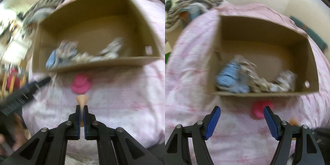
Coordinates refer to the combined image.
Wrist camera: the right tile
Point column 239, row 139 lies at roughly 14 centimeters from the camera.
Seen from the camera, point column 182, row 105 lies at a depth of 15 centimeters.
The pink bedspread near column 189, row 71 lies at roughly 20 centimeters from the camera.
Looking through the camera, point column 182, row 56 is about 21 centimeters away.
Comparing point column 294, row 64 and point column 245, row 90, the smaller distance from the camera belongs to point column 245, row 90.
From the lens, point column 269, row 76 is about 23 centimeters away.
